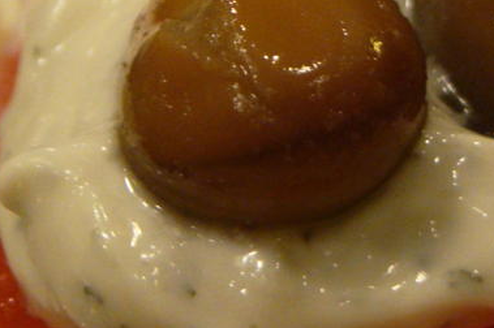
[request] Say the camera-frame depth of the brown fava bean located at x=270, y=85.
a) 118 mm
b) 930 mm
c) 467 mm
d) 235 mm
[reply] a
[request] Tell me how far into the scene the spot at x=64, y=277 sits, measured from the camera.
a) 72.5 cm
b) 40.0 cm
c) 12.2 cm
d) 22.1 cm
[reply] c
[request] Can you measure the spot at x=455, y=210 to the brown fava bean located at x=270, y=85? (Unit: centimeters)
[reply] 1.2 cm
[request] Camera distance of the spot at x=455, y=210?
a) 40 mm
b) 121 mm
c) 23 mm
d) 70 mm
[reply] b
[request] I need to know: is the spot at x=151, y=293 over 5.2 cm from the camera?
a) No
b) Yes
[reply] b
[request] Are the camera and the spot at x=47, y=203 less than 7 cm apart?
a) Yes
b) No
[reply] b
